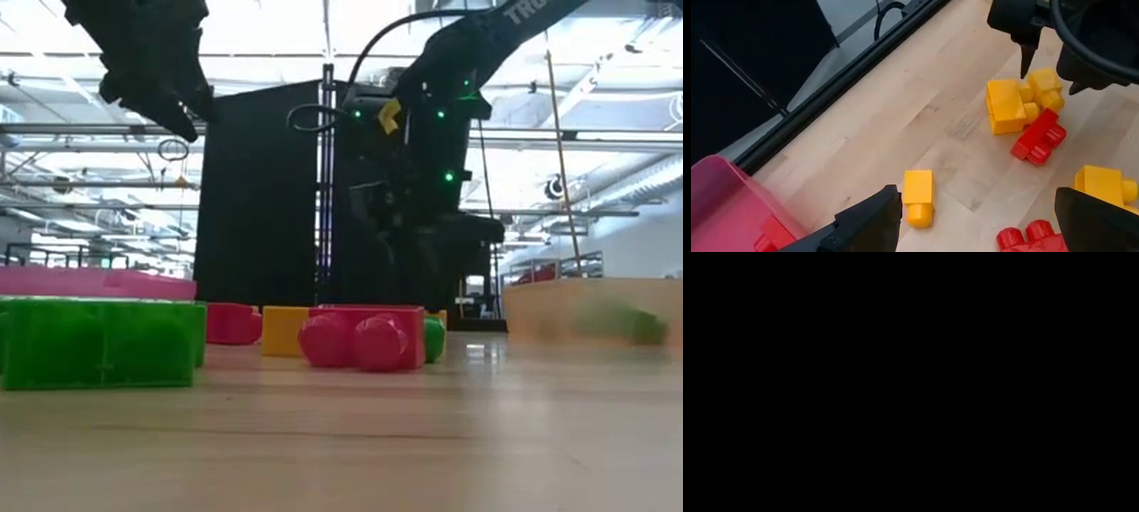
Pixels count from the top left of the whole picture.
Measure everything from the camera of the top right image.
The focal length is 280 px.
<question>Relative to where the hand is now, is the red two-stud block located at (1030, 247) left or right?</question>
<answer>right</answer>
<question>What's the approach-axis offset to the red two-stud block located at (1030, 247) from the fingertips?</question>
<answer>0.123m</answer>
<question>Which way to the single yellow block located at (918, 195) from the tool tip, left or right?</question>
<answer>left</answer>
<question>What's the approach distance from the fingertips to the single yellow block located at (918, 195)?</question>
<answer>0.165m</answer>
